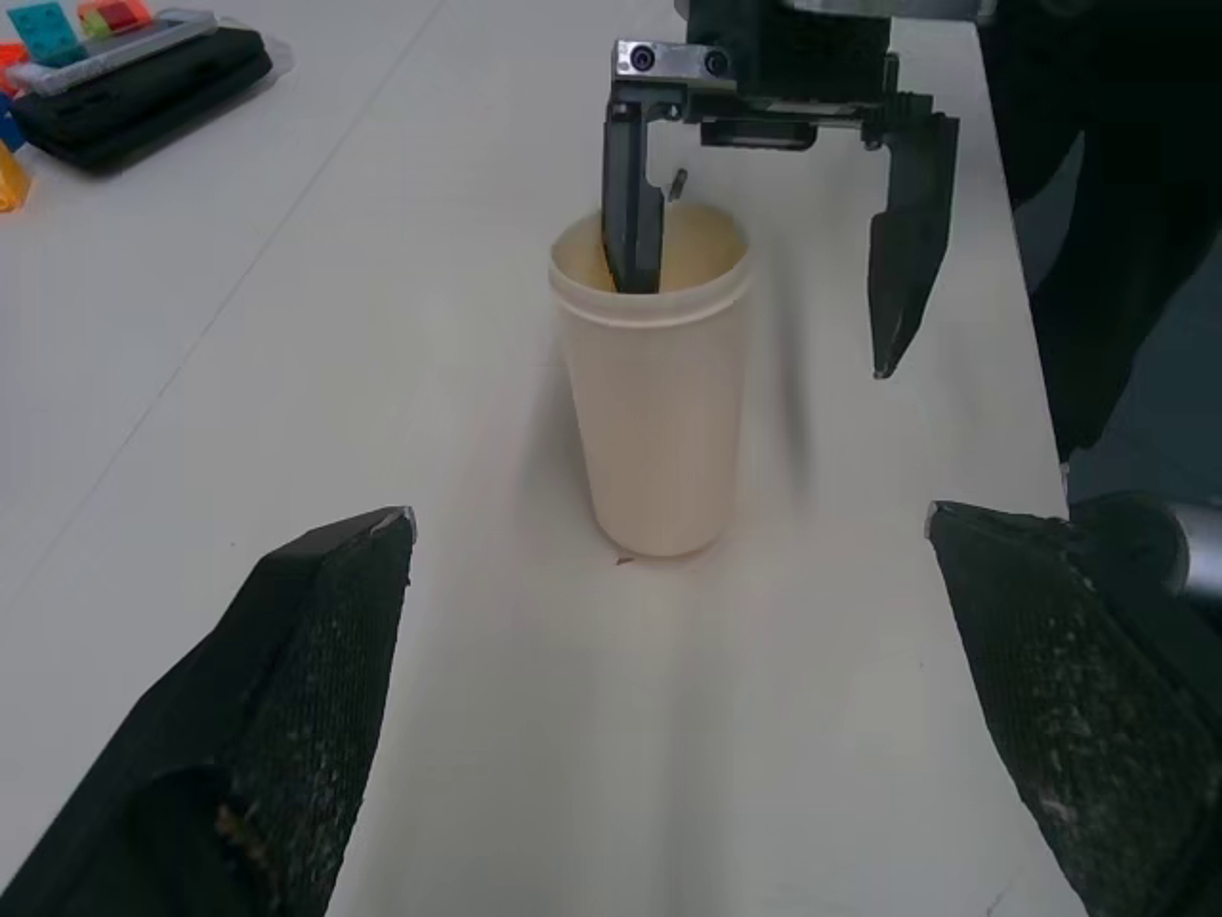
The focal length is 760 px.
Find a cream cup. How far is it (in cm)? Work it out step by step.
Pixel: (650, 390)
Edges: (571, 389), (744, 374)
Size in pixels = √((744 - 571)² + (389 - 374)²) = 174 px
Actual size ≈ 5.2 cm
Depth = focal length · actual size / size in pixels = 760 · 5.2 / 174 = 22.7 cm
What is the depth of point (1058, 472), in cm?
29.3
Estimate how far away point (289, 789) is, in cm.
6.4
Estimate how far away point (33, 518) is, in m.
0.303
